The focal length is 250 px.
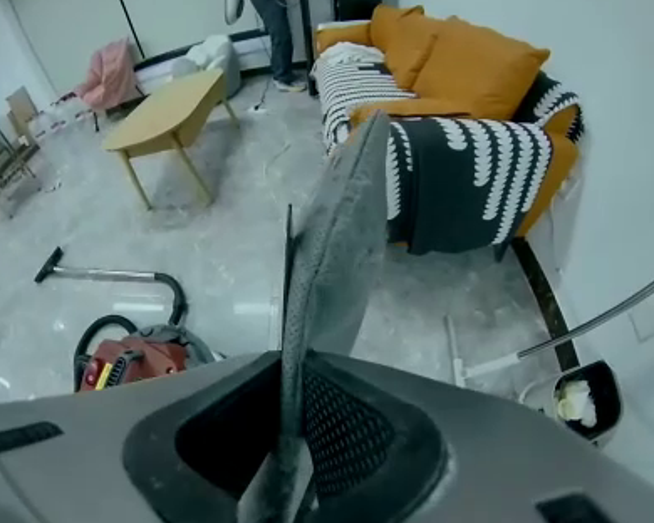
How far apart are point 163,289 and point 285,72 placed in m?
2.109

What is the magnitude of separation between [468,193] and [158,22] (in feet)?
11.636

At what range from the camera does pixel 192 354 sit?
462mm

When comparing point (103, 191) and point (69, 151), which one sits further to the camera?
point (69, 151)

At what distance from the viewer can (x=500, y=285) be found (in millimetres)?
919

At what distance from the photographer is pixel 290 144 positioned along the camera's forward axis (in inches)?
57.45

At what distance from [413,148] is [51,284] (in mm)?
1830

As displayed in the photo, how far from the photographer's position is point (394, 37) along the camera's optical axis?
1.095 meters

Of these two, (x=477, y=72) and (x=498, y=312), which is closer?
(x=477, y=72)

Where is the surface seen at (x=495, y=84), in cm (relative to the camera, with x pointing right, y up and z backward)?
(50.3, 48.4, -57.4)

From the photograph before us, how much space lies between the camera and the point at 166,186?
1.317 m

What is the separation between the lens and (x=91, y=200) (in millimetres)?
1318

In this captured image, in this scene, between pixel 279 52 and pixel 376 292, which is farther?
pixel 279 52

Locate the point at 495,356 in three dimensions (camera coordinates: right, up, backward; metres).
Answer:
(0.572, -0.325, -0.787)

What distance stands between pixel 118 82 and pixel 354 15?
254.3cm

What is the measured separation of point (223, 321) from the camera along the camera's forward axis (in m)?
0.881

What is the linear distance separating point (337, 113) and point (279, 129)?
79.9cm

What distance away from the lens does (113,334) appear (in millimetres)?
820

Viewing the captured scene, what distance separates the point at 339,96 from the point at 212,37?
2094mm

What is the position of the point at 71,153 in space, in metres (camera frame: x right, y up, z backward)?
(-2.829, 1.162, -1.818)

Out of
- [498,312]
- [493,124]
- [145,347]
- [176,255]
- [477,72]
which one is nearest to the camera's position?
[145,347]

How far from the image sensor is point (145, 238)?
110.3 centimetres

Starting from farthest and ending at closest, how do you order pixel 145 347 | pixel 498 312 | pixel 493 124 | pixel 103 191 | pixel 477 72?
pixel 103 191, pixel 498 312, pixel 477 72, pixel 493 124, pixel 145 347
